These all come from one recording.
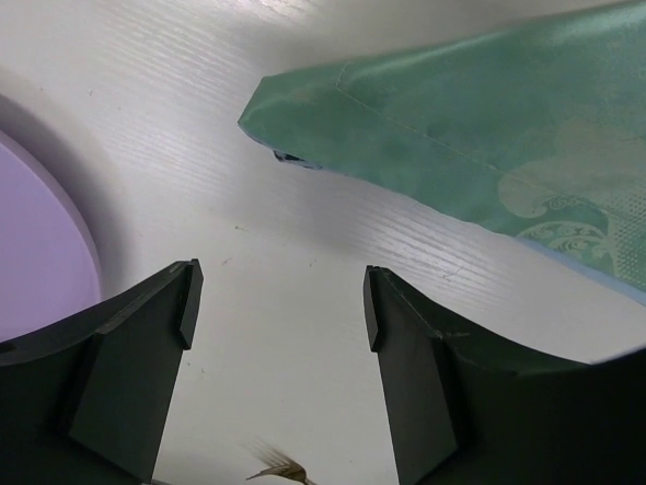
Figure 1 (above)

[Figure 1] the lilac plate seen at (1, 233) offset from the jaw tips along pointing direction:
74 millimeters
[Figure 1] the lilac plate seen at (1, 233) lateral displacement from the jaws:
left 170 millimeters
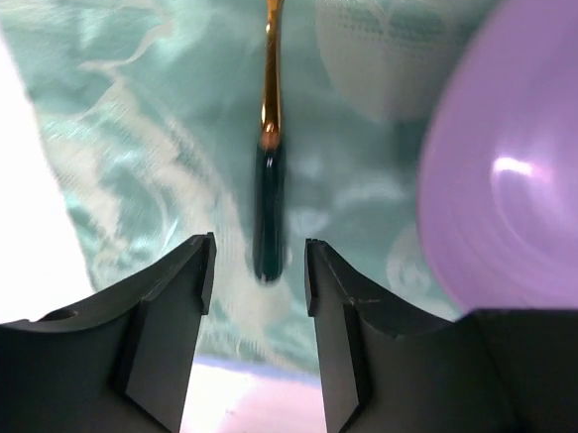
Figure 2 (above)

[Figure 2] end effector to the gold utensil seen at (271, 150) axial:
30 millimeters
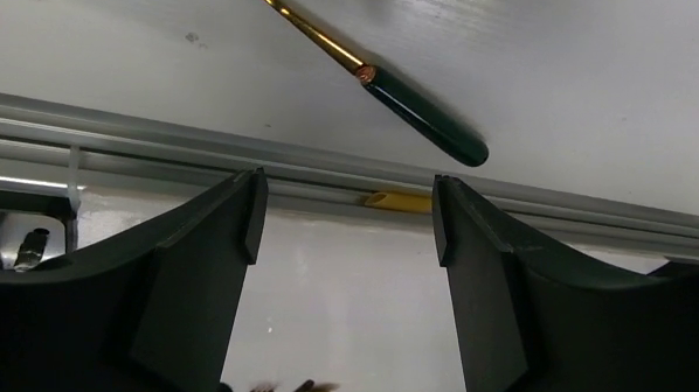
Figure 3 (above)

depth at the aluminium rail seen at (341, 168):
225 millimeters
